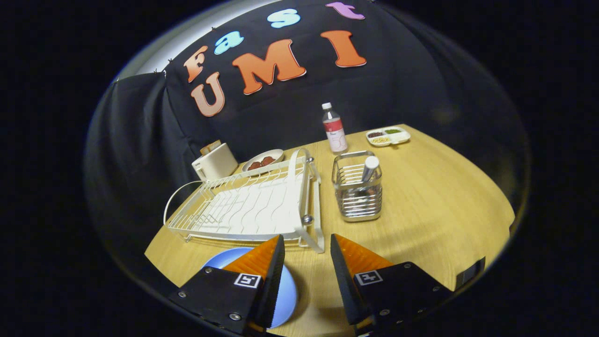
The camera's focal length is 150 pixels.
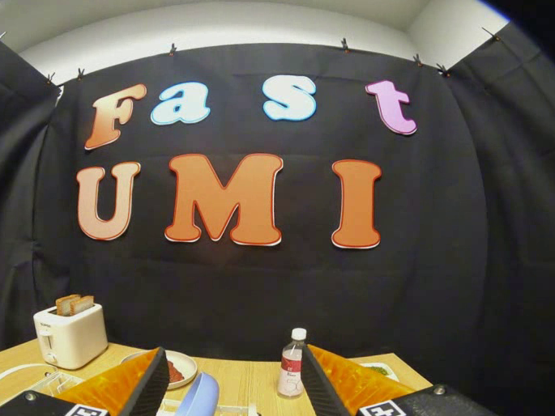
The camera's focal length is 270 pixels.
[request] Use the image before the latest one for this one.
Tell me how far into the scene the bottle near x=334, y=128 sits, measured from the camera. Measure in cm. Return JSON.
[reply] {"value_cm": 43.9}
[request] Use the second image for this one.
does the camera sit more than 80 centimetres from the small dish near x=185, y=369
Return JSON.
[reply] {"value": false}
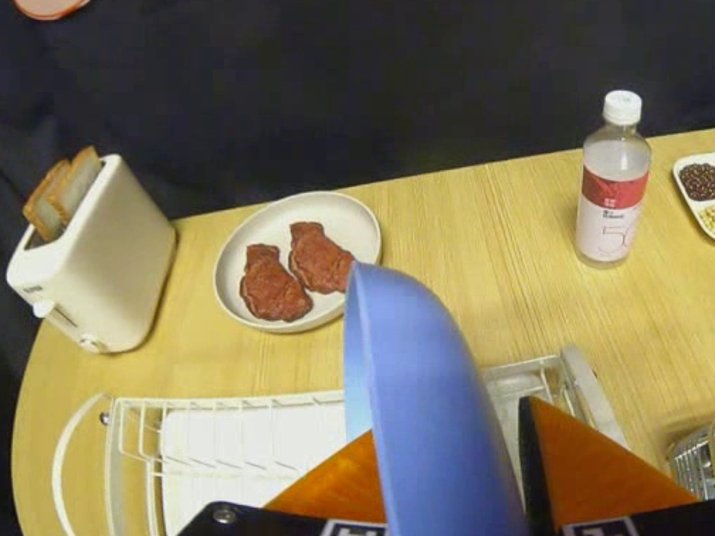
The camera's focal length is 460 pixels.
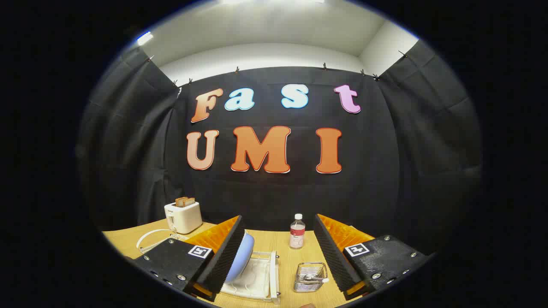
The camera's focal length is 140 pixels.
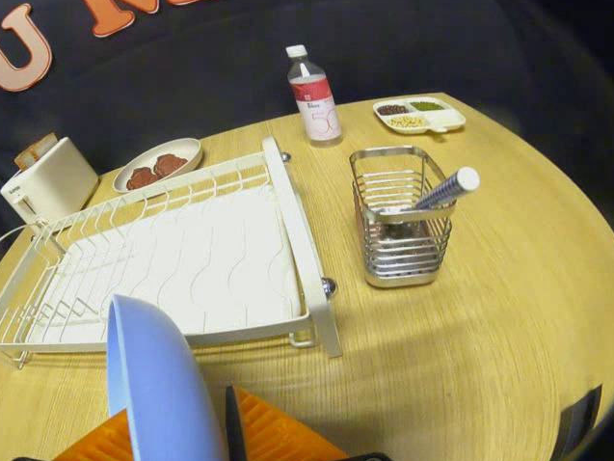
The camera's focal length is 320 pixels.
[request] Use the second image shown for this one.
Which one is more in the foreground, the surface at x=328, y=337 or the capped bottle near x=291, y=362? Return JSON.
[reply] {"value": "capped bottle near x=291, y=362"}
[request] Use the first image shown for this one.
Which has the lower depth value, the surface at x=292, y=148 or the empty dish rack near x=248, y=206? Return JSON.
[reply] {"value": "empty dish rack near x=248, y=206"}
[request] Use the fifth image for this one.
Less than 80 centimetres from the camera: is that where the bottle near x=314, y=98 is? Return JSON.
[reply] {"value": true}
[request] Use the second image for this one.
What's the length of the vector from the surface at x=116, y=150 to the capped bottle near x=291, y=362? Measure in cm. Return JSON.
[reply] {"value_cm": 86.2}
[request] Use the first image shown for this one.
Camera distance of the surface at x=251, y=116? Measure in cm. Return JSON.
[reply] {"value_cm": 70.0}
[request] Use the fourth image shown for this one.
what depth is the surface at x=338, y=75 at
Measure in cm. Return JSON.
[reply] {"value_cm": 79.2}
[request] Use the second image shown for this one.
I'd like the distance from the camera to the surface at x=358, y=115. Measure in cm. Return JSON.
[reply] {"value_cm": 78.9}
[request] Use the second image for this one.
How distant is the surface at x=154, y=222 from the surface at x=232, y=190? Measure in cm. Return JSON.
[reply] {"value_cm": 25.1}
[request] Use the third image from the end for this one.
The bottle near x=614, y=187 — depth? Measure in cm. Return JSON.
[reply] {"value_cm": 30.5}
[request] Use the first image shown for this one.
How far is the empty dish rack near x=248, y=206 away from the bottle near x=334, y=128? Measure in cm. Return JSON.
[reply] {"value_cm": 35.5}
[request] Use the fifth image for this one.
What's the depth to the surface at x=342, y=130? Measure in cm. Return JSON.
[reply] {"value_cm": 54.7}
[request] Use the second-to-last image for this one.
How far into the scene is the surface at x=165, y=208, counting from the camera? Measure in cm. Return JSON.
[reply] {"value_cm": 43.3}
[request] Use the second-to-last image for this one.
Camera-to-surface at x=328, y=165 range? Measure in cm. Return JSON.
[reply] {"value_cm": 72.2}
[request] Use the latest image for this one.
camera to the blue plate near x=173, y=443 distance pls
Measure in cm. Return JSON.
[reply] {"value_cm": 6.4}
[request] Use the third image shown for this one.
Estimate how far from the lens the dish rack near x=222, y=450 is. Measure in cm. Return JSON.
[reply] {"value_cm": 37.1}
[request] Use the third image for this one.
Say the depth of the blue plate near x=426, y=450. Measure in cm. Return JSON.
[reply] {"value_cm": 9.1}
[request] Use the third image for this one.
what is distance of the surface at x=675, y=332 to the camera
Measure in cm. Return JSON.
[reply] {"value_cm": 32.5}
